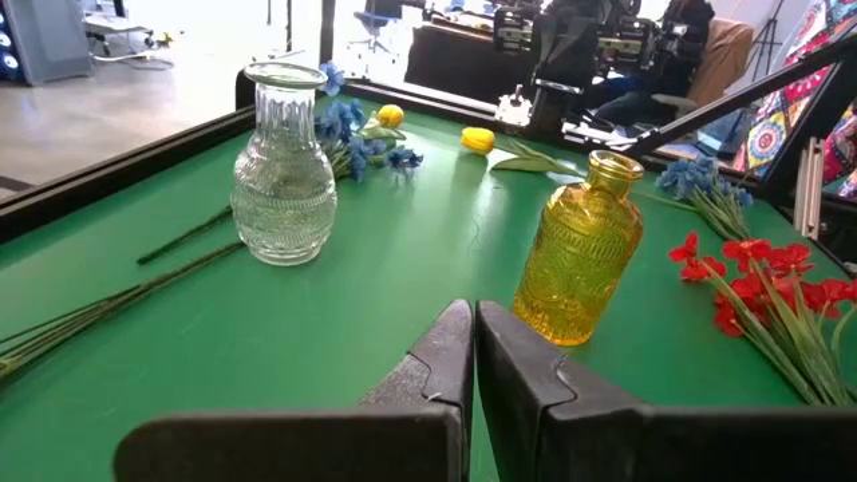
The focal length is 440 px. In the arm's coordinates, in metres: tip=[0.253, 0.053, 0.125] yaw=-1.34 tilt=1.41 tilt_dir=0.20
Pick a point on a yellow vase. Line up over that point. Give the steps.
Yellow vase: pixel (576, 255)
Where the gripper would land: below the picture
Error right in the picture ≈ 0.090 m
Error up in the picture ≈ 0.147 m
Picture right, in the arm's axes = (cos(yaw), sin(yaw)) = (cos(-1.34), sin(-1.34)) = (0.229, -0.973)
Picture up, in the arm's axes = (-sin(yaw), cos(yaw)) = (0.973, 0.229)
Move = error right * picture right + error up * picture up = 0.090 * (0.229, -0.973) + 0.147 * (0.973, 0.229) = (0.164, -0.054) m
New position = tip + move = (0.253, 0.053) + (0.164, -0.054) = (0.417, -0.001) m
Length of the move = sqrt(0.164^2 + (-0.054)^2) = 0.173 m
Lined up before moving (within 0.02 m)? 0.173 >= 0.02, so no
